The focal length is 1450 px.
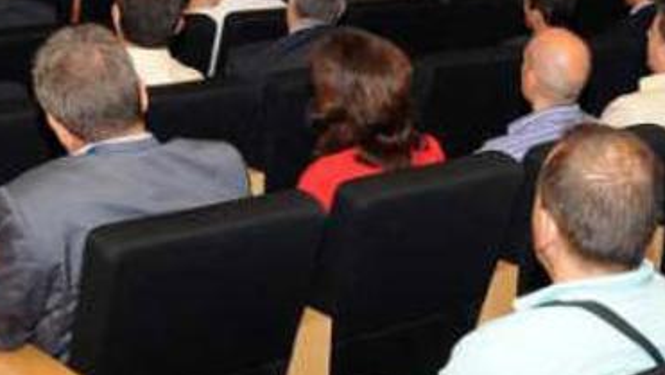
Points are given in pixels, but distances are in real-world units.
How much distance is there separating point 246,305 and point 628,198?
2.77 feet

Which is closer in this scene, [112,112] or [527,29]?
[112,112]

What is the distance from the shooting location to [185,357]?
108 inches

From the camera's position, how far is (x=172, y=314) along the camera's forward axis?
262 centimetres

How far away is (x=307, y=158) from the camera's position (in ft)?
14.5

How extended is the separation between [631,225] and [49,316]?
1205 millimetres

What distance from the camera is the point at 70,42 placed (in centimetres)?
301

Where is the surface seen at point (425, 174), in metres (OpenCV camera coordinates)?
(0.19, -0.03, 2.94)

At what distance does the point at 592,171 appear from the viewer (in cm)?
222

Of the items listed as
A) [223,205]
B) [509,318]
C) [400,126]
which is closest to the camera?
[509,318]

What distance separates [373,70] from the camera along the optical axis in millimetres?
3404

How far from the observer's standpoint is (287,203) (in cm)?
270

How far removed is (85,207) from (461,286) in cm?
85

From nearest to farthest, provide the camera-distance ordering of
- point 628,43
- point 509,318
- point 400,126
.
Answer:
1. point 509,318
2. point 400,126
3. point 628,43

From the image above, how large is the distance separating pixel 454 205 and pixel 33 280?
84 centimetres

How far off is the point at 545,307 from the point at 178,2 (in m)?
2.36

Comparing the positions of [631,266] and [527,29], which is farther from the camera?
[527,29]

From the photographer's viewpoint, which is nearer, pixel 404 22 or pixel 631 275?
pixel 631 275

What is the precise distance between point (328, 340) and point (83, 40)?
2.59ft

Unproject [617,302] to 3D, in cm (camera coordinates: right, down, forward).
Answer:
(43, 17, 219)

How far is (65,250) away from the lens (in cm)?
281

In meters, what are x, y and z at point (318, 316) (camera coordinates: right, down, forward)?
(-0.03, 0.26, 2.99)

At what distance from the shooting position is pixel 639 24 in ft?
19.4
